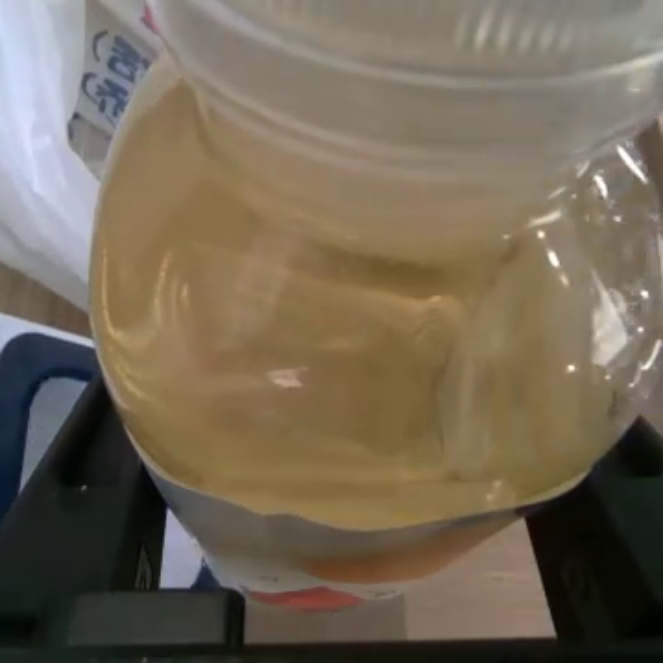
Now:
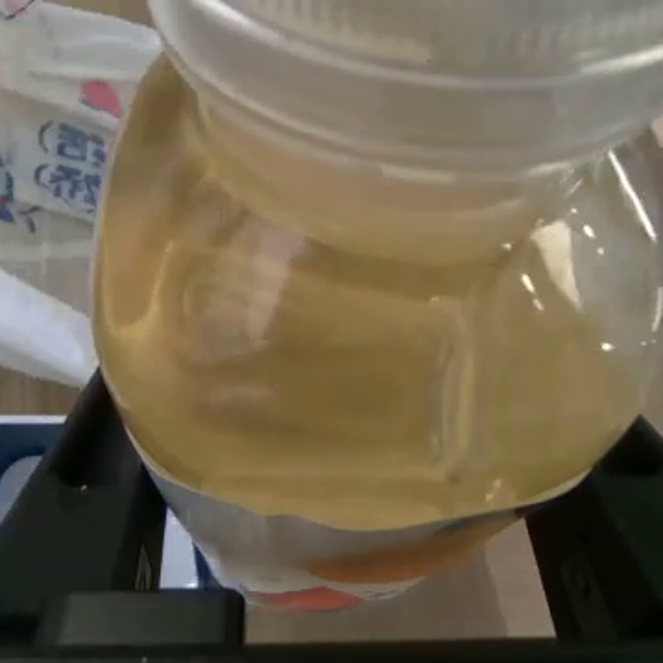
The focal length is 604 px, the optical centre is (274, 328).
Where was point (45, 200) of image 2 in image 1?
[88, 111]
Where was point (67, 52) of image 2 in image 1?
out of view
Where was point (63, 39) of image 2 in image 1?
out of view
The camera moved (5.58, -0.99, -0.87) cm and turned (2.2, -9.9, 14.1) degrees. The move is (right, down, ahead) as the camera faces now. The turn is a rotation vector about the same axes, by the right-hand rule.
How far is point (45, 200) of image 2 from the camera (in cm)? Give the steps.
Match in image 1: (88, 111)
Lens distortion: small
Corrected for the turn = (88, 111) rotated by (-2.2, 9.9, -14.1) degrees = (157, 182)
Disparity in x = 157 − 45 = 112 px
Pixels from centre = 157 − 274 = -117 px
Depth = (focal length × move right − pixels from centre × move ahead) / disparity = (604 × 5.58 − (-117) × (-0.87)) / 112 = (3370.32 − 101.79) / 112 = 3268.53 / 112 = 29.2 cm
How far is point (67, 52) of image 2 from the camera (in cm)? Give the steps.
Match in image 1: out of view, so can't triangulate
Depth by eye ≈ 33.1 cm
